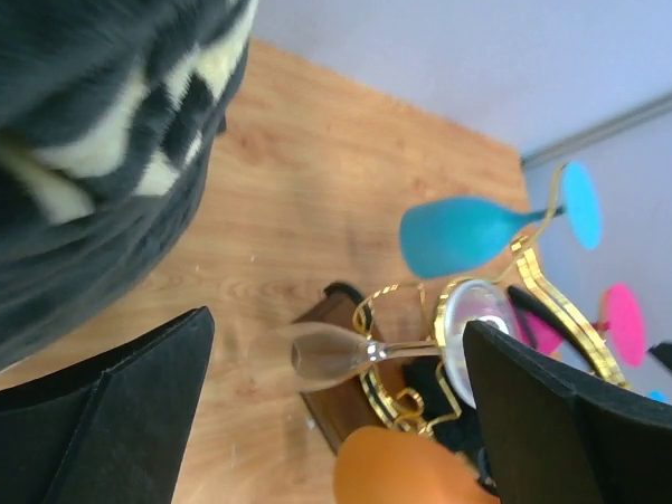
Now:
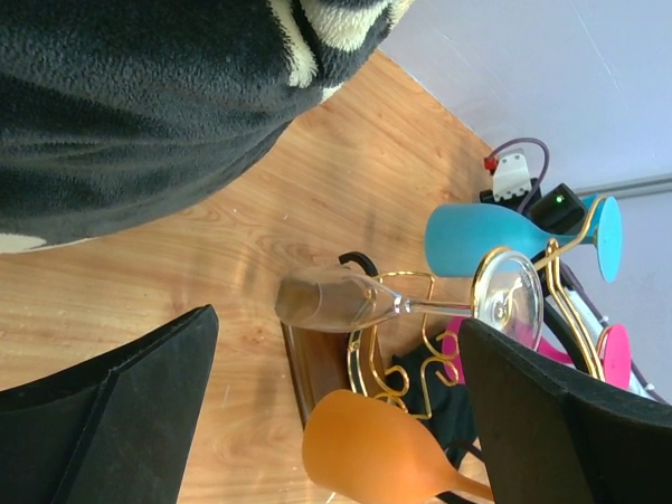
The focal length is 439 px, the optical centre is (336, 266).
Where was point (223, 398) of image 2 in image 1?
[231, 457]
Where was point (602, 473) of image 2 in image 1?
on the gripper
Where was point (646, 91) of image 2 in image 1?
[593, 28]
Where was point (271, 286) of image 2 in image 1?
[254, 332]
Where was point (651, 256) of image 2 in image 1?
[651, 189]
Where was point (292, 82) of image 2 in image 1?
[66, 214]
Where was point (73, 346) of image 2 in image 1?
hidden
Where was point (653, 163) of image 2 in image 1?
[627, 95]
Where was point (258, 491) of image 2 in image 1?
out of view
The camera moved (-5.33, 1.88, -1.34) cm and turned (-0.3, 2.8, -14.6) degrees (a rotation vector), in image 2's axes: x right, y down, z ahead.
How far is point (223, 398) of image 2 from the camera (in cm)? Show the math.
In image 1: (231, 457)
Lens distortion: small
With the camera's turn undone = (231, 457) rotated by (0.3, -2.8, 14.6) degrees = (163, 421)
Parallax in x = 163 - 223 = -60 px
Pixels from centre = 163 - 336 = -173 px
Depth = (focal length × move right - pixels from centre × move ahead) / parallax = (439 × (-5.33) - (-173) × (-1.34)) / (-60) = (-2339.87 - 231.82) / (-60) = -2571.69 / (-60) = 42.9 cm
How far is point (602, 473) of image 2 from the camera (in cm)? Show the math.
In image 1: it moves with the camera, so can't triangulate
Depth by eye ≈ 6.7 cm
